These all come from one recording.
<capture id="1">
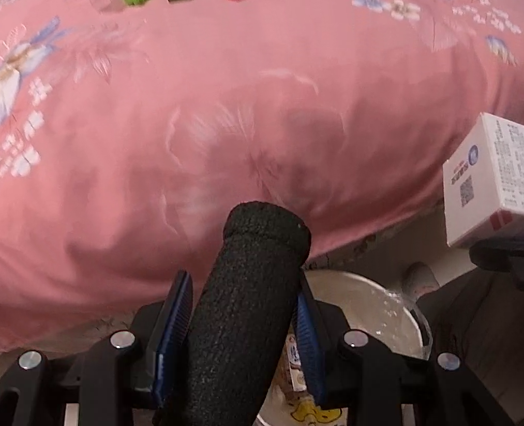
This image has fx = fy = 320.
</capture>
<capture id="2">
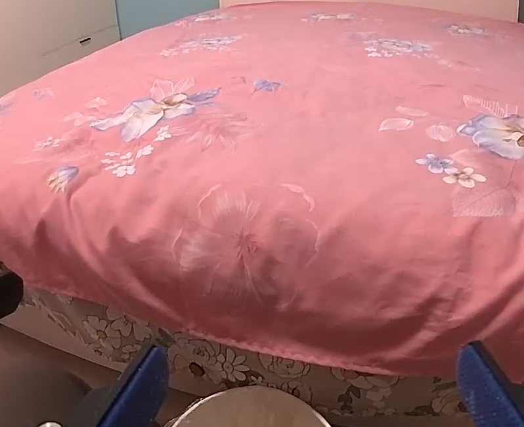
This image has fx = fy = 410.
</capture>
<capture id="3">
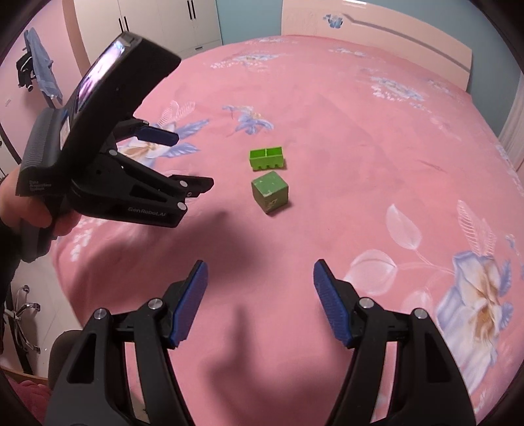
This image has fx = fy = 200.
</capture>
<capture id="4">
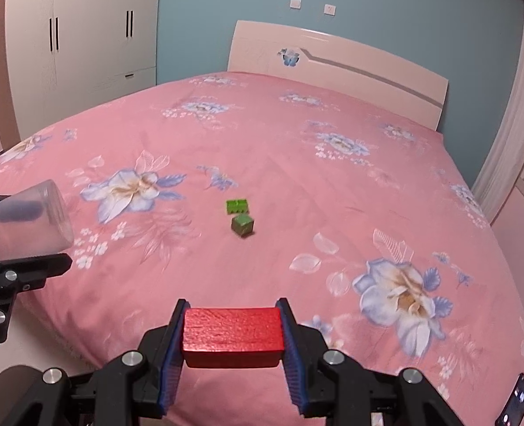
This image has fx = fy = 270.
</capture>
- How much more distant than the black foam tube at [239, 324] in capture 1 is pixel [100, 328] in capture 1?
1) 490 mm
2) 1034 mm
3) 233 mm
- 3) 233 mm
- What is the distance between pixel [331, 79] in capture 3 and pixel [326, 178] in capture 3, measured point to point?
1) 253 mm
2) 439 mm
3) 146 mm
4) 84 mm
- 2) 439 mm
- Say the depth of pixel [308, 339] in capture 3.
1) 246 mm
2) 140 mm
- 2) 140 mm
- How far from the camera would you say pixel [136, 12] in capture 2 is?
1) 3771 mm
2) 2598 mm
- 2) 2598 mm
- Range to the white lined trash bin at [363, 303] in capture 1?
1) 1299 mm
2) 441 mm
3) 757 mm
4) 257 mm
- 2) 441 mm
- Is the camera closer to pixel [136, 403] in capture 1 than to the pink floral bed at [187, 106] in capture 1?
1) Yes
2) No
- 1) Yes
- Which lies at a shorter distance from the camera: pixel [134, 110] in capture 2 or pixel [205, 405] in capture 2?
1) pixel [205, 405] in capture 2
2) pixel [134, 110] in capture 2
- 1) pixel [205, 405] in capture 2
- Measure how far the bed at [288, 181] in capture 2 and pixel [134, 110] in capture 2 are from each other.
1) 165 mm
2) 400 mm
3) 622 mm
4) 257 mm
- 2) 400 mm
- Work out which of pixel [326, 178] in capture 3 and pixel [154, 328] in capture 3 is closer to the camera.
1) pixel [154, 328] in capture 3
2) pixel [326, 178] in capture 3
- 1) pixel [154, 328] in capture 3
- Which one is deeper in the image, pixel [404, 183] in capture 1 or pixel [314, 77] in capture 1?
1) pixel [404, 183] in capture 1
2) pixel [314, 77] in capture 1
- 1) pixel [404, 183] in capture 1
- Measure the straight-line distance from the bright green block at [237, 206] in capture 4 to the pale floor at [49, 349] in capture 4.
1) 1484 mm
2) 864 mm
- 2) 864 mm
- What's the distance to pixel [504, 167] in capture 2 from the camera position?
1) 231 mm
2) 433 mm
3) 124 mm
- 2) 433 mm
